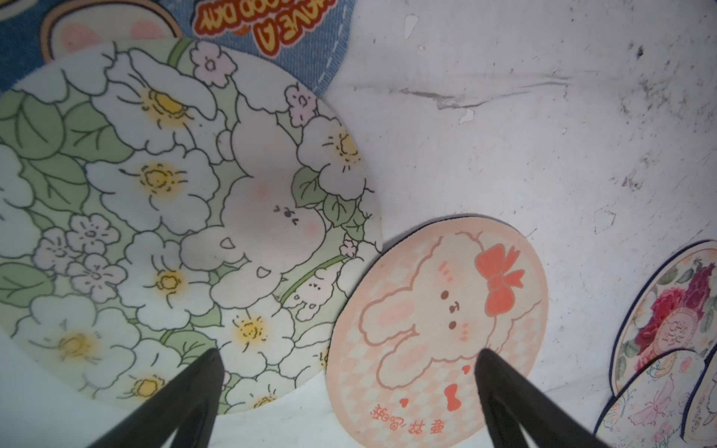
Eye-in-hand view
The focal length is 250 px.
[request] Would nudging the camera leftward bring the pink puppy coaster @ (641, 419) closer to the middle of the view?
[reply] no
[request] To drag the pink puppy coaster @ (641, 419) away from the centre of the photo, which way should it be pulled, left or right?
[reply] right
